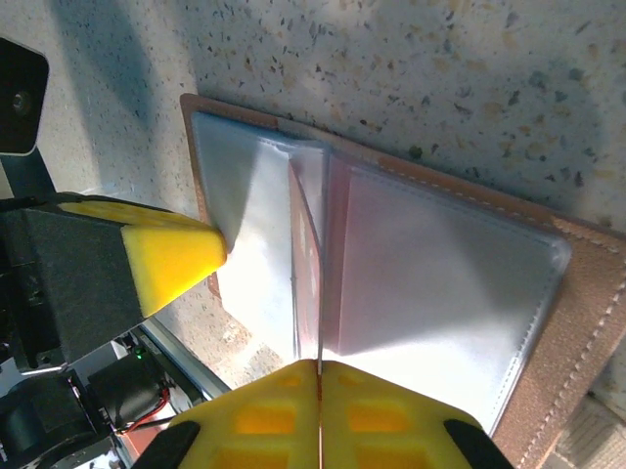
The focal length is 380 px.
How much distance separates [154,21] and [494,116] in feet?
0.491

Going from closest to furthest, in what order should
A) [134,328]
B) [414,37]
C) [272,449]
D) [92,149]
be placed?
1. [272,449]
2. [414,37]
3. [92,149]
4. [134,328]

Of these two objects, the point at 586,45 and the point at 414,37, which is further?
the point at 414,37

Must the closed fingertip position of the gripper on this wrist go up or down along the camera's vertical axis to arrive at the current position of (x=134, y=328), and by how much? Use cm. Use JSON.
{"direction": "down", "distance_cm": 7.1}

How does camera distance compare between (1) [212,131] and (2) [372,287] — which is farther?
(1) [212,131]

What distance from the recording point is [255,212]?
14.3 centimetres

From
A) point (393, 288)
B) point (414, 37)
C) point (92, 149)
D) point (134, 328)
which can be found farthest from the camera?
point (134, 328)

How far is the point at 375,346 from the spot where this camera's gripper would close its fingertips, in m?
0.036

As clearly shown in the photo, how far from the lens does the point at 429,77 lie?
8.4 cm

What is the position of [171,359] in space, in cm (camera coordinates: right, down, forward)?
(-14.5, 12.2, 38.6)

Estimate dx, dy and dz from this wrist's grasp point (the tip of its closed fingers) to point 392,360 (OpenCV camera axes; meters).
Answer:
(0.023, 0.004, 0.027)

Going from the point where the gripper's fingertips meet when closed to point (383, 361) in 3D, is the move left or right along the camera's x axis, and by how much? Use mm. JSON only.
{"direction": "right", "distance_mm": 21}

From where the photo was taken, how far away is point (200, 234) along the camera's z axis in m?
0.154

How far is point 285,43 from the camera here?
11.1 centimetres

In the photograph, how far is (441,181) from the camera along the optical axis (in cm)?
9.0

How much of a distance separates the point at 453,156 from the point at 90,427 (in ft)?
1.320

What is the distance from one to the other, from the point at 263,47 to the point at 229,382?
0.231 metres

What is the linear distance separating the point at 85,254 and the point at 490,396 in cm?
13.6

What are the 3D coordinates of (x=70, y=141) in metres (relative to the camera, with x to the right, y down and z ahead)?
(-0.224, -0.090, 0.349)

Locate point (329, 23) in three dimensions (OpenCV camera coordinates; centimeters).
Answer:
(0.4, -5.5, 9.8)

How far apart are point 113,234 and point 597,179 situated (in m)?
0.138

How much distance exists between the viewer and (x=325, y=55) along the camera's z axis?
0.103 metres

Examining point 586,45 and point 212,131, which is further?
point 212,131

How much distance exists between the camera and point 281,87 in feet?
0.393

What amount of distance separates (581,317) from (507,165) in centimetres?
3.4

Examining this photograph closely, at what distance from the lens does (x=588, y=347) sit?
0.079 m

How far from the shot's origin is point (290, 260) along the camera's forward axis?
139 mm
